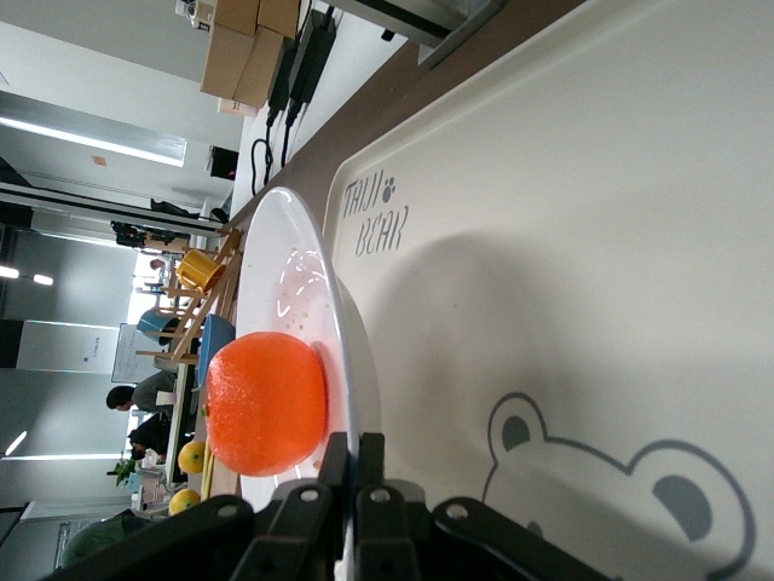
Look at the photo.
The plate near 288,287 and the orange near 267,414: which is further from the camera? The plate
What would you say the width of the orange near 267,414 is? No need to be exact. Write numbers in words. Five centimetres
